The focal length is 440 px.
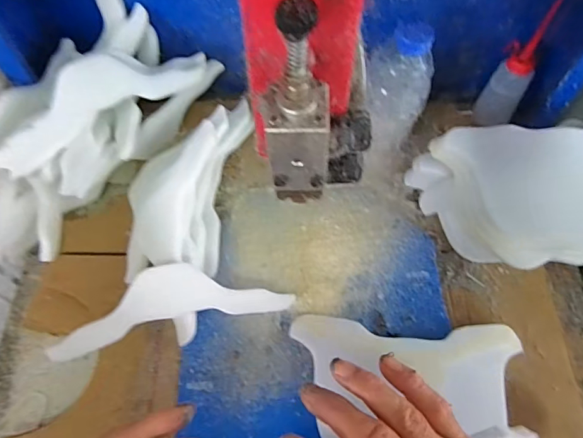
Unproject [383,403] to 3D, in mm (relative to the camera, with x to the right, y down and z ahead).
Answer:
(53, 105, 250)

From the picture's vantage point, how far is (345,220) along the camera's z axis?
0.551 metres

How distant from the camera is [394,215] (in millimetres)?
560

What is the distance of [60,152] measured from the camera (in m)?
0.487

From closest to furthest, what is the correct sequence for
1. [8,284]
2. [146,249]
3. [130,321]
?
[130,321] → [146,249] → [8,284]

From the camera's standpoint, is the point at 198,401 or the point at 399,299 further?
the point at 399,299

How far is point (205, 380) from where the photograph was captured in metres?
0.469

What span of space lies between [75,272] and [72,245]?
0.036m

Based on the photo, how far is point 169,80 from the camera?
21.97 inches

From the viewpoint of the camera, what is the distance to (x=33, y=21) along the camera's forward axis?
500mm

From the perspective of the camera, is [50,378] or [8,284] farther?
[8,284]

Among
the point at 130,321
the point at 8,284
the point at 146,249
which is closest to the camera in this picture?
the point at 130,321

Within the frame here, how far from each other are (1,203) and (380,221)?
1.480 feet

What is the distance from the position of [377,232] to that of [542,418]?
0.262m

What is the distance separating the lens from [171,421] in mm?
276

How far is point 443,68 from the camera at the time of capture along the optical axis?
610mm

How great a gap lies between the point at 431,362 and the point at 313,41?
36.3 cm

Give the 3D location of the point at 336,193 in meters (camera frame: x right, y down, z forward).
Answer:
(0.061, -0.034, 0.580)

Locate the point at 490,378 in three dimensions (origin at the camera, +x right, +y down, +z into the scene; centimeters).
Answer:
(20.5, 16.5, 45.1)

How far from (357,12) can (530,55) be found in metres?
0.429

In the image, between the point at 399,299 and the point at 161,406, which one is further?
the point at 399,299

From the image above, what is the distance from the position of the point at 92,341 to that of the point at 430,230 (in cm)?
40.9

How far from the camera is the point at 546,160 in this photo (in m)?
0.491
